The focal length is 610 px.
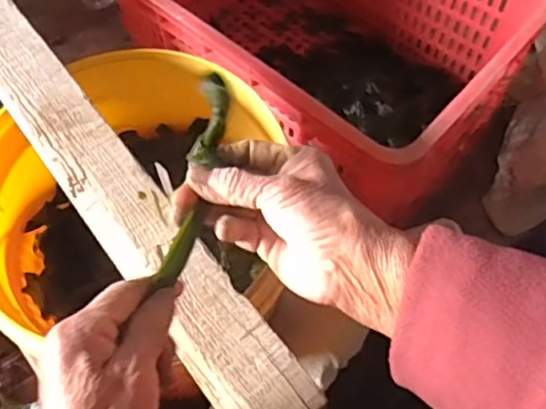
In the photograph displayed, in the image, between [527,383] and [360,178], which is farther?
[360,178]

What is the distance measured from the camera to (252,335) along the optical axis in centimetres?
43.1

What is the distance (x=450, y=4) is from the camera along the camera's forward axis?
0.909m

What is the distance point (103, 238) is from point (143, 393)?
0.653 feet

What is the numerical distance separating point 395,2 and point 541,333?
2.627 ft

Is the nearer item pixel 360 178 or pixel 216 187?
pixel 216 187

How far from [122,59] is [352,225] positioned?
1.285ft

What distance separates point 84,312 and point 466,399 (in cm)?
20.5

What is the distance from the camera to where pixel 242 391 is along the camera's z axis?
16.31 inches

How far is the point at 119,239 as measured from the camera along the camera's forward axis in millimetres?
472

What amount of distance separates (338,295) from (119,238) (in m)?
0.200

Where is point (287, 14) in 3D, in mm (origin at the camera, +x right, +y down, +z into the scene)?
(27, -374, 1179)

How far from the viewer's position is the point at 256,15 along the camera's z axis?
114.9cm

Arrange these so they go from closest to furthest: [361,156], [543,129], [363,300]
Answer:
[363,300] < [361,156] < [543,129]

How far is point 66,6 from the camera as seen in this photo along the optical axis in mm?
1200

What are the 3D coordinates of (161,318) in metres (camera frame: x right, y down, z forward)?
(-0.064, 0.064, 0.343)

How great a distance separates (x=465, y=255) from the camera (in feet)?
1.081

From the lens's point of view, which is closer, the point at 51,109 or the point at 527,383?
the point at 527,383

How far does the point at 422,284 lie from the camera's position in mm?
326

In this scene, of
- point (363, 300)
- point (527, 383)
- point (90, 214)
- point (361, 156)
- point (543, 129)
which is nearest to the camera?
point (527, 383)

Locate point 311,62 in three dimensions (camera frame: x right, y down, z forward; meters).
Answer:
(0.066, -0.250, 1.060)

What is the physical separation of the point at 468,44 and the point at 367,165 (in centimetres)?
36.5

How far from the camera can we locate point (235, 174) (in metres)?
0.365
